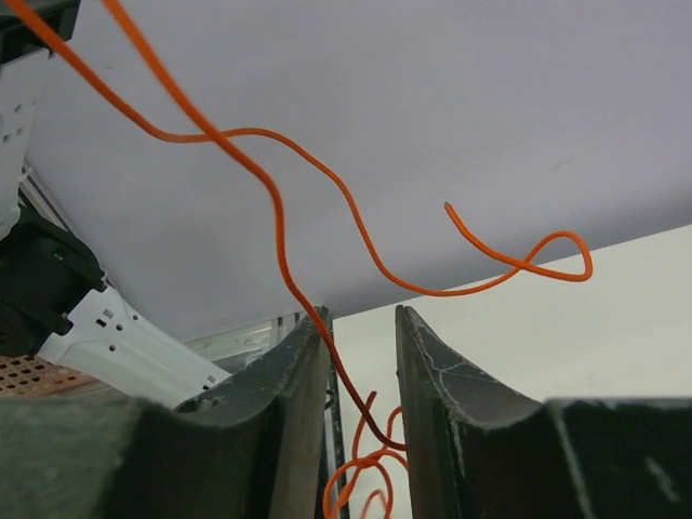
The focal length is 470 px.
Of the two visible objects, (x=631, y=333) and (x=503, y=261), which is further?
(x=503, y=261)

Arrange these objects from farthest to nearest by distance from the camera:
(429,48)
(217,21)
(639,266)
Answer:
(639,266), (429,48), (217,21)

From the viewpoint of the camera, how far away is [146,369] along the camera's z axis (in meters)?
0.399

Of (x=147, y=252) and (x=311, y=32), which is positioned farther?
(x=147, y=252)

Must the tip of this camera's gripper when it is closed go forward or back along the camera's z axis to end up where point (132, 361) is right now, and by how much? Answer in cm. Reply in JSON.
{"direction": "forward", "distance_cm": 24.4}

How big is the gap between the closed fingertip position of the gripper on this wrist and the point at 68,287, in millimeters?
321

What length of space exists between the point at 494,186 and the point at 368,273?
0.784ft

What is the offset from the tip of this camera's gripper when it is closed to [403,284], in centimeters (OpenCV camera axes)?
(9.1, 2.5, 61.8)

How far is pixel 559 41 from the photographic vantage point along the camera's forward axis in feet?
1.884

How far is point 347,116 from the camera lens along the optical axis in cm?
60.8

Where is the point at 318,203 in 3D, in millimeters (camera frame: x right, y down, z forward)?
(-39, -80, 680)

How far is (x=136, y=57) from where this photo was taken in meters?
0.547

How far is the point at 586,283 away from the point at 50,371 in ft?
2.753

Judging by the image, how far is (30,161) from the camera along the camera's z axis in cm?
60.9

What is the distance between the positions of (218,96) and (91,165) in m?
0.195

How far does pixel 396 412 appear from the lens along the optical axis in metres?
0.588

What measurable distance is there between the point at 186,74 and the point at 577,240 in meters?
0.625

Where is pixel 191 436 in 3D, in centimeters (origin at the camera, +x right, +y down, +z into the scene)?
(-1.3, 1.5, 4.1)

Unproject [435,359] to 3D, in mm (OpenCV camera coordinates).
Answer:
(19, 21, 96)

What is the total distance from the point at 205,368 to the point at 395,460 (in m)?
0.255

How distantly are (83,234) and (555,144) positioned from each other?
2.246ft

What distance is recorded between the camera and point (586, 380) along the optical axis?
1.809 ft

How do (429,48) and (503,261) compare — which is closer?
(429,48)

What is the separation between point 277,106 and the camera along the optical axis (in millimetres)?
593

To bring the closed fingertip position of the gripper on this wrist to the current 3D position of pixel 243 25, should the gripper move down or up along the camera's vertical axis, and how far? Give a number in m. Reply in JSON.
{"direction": "up", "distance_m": 0.284}

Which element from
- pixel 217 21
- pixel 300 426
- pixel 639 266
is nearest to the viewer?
pixel 300 426

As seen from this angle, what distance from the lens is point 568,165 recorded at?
680 millimetres
